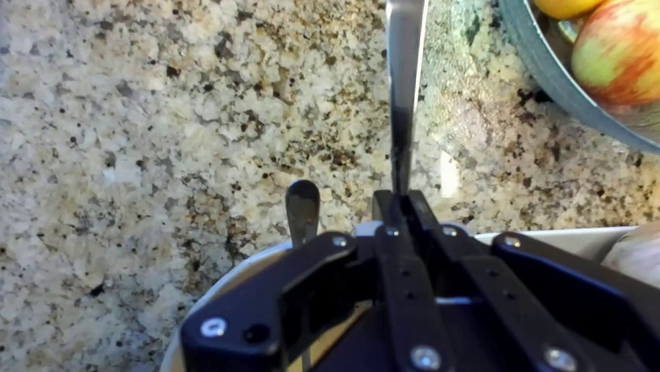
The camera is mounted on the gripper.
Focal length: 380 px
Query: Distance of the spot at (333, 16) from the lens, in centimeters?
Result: 30.8
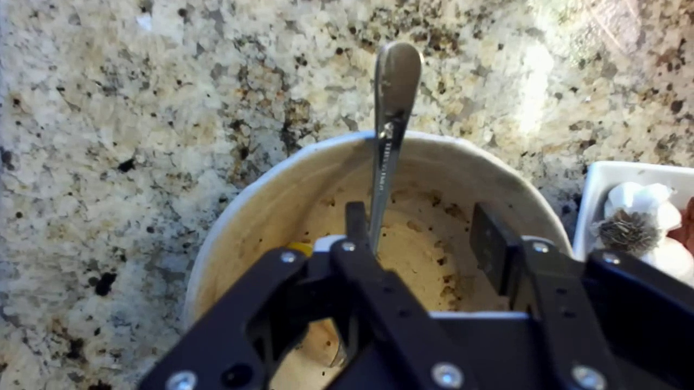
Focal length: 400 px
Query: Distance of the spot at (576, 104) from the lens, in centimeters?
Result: 25.7
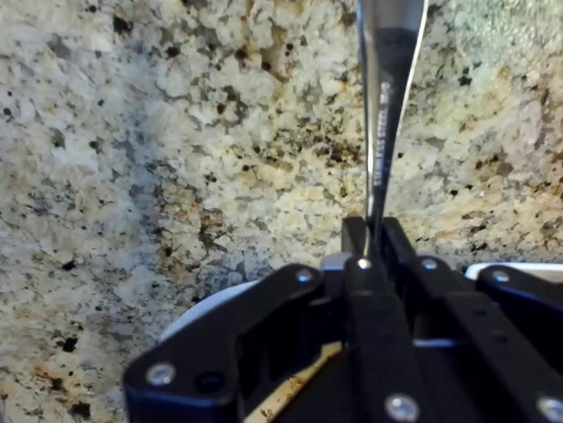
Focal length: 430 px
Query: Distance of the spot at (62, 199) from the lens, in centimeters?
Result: 28.2
